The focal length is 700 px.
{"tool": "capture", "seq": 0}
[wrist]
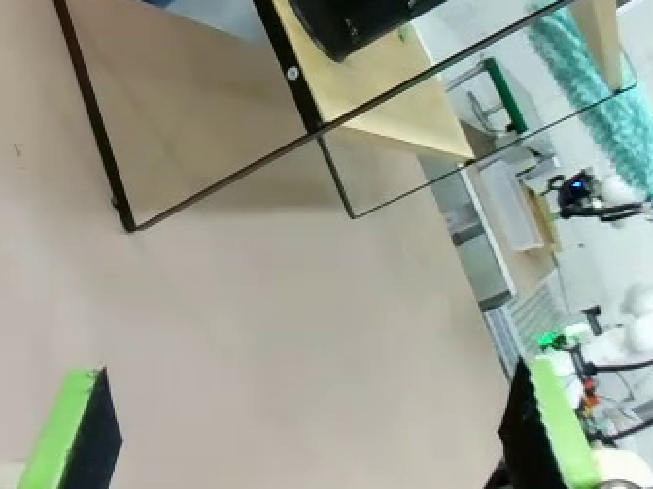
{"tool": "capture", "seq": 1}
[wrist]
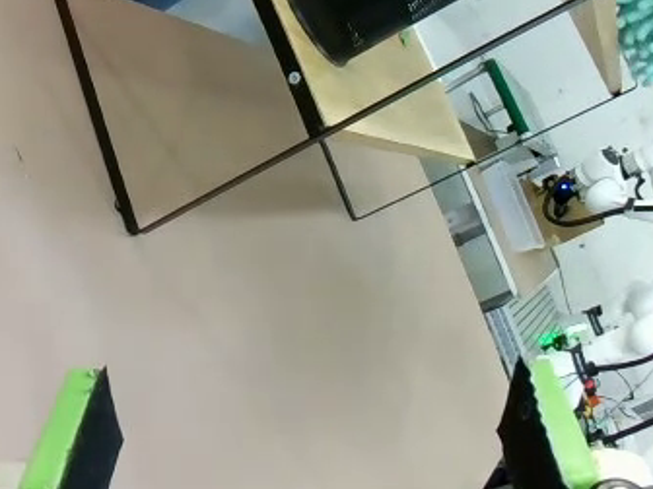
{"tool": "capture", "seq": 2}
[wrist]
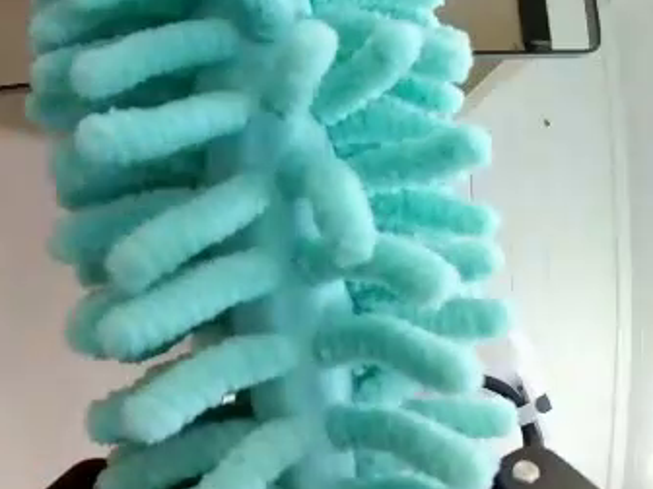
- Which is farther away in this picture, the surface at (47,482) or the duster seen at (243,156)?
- the surface at (47,482)
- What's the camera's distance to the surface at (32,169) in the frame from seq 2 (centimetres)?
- 53.9cm
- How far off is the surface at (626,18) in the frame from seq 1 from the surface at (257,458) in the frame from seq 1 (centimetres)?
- 41.4cm
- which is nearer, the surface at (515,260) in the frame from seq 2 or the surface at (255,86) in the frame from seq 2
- the surface at (255,86) in the frame from seq 2
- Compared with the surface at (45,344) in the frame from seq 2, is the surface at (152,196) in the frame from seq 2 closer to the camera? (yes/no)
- yes
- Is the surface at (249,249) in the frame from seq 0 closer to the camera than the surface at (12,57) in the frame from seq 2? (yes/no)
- no
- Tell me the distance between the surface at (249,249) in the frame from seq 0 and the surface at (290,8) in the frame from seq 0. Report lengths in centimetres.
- 23.6cm
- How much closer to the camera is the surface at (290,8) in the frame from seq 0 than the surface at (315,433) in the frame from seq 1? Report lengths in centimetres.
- 15.6cm
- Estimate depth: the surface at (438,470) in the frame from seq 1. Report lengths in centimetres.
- 77.0cm
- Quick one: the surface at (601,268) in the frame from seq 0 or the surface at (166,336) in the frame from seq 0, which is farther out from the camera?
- the surface at (601,268) in the frame from seq 0
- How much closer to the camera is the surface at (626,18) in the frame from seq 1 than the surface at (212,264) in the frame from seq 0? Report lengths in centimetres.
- 7.7cm
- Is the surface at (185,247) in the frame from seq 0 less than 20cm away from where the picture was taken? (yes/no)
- no
